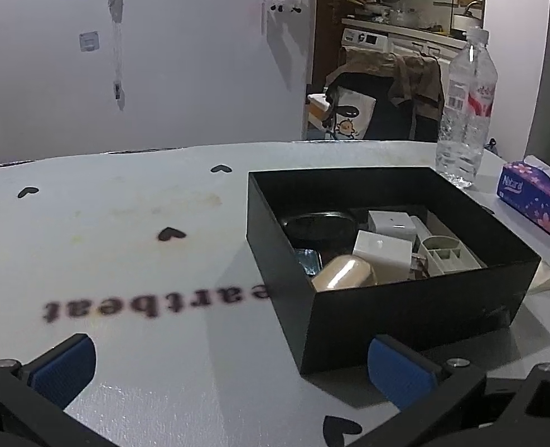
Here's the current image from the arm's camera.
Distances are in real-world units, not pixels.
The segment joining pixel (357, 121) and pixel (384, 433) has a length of 130 cm.
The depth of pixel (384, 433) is 7 cm.
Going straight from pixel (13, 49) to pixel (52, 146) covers 32 cm.
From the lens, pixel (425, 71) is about 130 cm away.
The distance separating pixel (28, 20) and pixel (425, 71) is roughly 126 cm.
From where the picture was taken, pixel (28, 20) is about 91 cm away.
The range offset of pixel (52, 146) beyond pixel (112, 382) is 87 cm.
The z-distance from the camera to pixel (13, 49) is 93 cm.
